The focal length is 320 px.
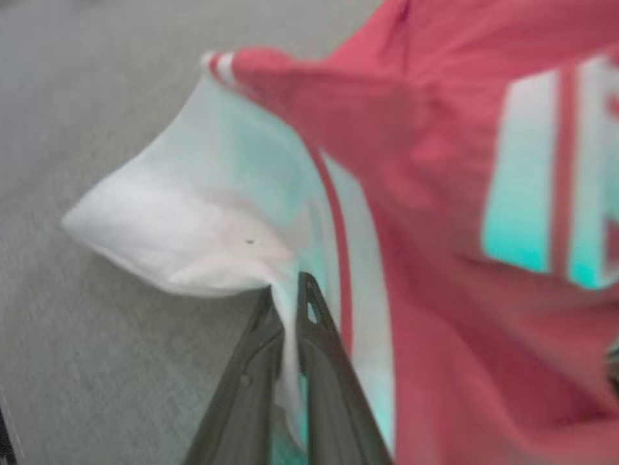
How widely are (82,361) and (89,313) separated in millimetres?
20

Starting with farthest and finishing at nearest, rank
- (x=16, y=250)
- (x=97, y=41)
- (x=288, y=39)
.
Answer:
(x=97, y=41) > (x=288, y=39) > (x=16, y=250)

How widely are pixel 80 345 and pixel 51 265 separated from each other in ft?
0.157

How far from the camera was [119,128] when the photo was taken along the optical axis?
18.2 centimetres

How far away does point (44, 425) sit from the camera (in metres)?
0.106

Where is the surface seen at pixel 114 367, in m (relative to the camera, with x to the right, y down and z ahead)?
(-0.075, 0.052, 0.112)

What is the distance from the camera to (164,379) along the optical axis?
10.7 centimetres

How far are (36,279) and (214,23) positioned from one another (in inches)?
8.08

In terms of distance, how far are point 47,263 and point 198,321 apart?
3.52 inches

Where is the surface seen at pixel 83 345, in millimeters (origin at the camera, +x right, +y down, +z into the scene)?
(-92, 46, 118)

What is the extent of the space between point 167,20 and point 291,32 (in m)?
0.109

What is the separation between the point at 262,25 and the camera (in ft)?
0.724

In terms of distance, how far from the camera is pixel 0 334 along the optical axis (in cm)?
12.8

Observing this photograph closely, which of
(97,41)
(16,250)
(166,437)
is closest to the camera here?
(166,437)

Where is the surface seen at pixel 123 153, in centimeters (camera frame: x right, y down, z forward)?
(-10.3, -4.4, 17.1)

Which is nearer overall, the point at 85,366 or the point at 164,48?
the point at 85,366

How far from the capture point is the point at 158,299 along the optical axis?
123 mm

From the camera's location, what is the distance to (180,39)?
0.745 ft

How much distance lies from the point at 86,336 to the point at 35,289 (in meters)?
0.043

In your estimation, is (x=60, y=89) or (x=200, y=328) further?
(x=60, y=89)

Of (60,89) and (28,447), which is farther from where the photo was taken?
(60,89)

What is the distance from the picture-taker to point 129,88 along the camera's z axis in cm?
20.3

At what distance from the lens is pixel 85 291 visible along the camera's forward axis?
130 mm
